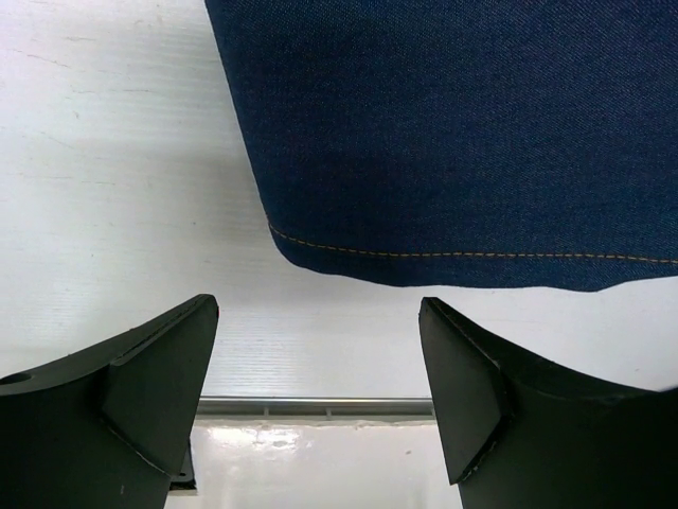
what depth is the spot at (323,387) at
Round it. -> 13 inches
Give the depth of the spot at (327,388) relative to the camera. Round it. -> 13 inches
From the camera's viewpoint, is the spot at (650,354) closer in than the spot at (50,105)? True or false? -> false
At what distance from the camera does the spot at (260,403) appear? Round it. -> 13 inches
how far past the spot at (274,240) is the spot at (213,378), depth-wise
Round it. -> 3 inches
